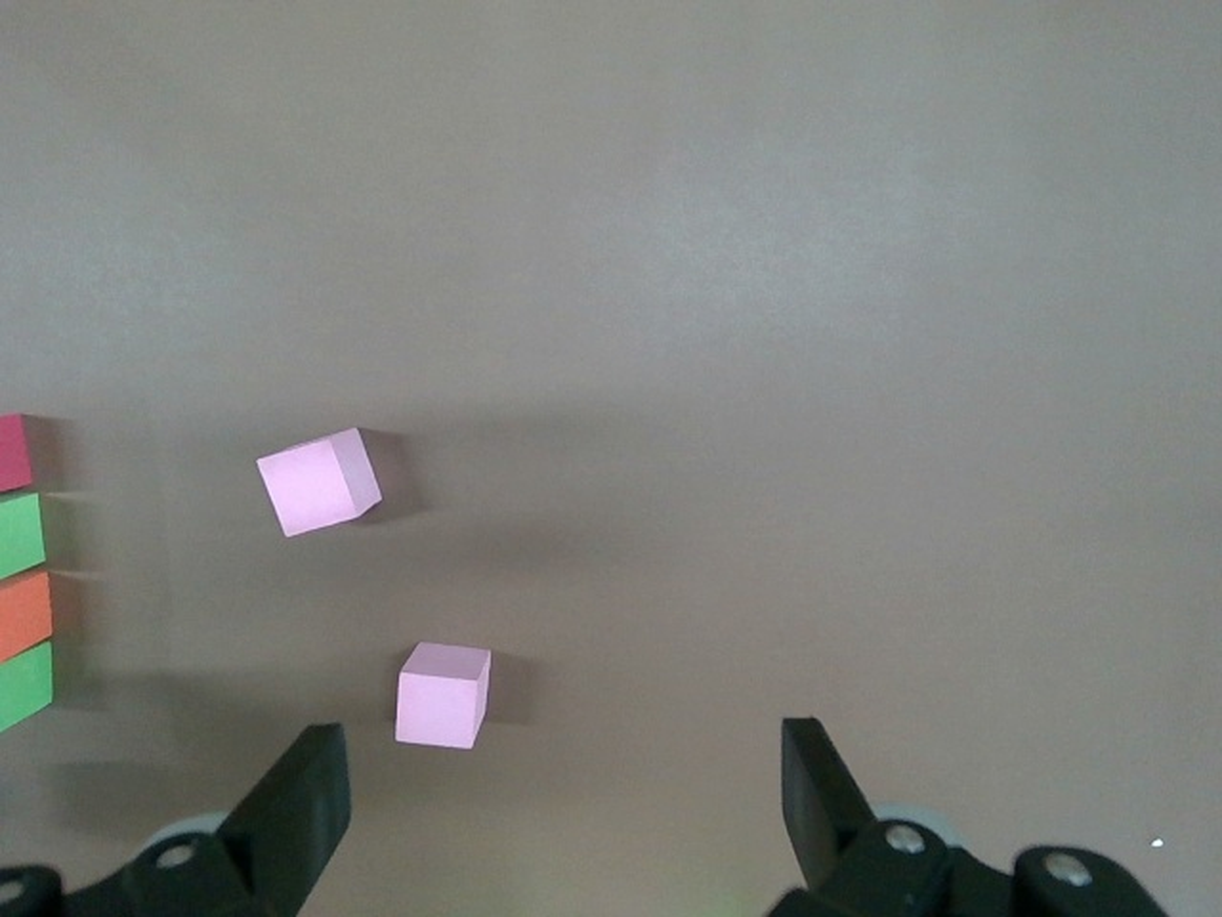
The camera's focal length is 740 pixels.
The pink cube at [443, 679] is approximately 7 centimetres in width.
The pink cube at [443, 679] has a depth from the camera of 58 centimetres.
